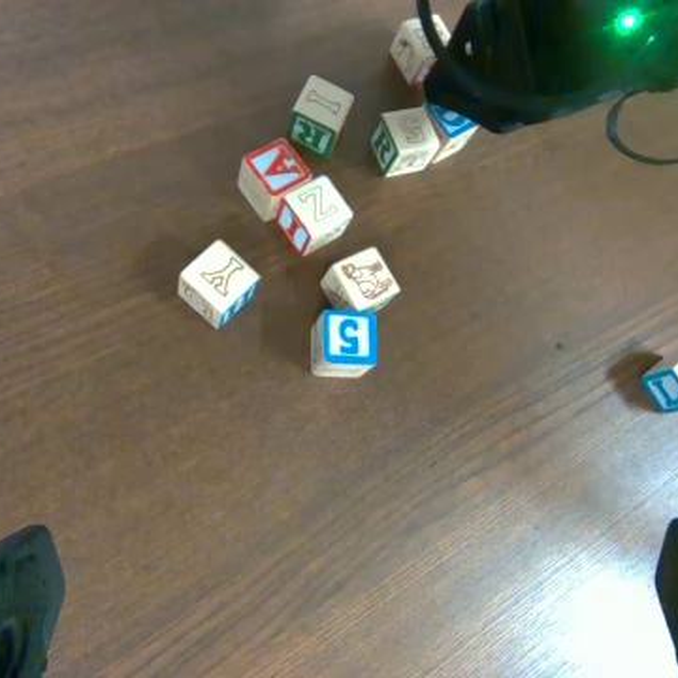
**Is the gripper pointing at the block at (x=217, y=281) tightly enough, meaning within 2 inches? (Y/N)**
N

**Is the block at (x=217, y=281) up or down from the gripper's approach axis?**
down

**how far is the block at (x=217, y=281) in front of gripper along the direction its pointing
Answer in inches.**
9.0 inches

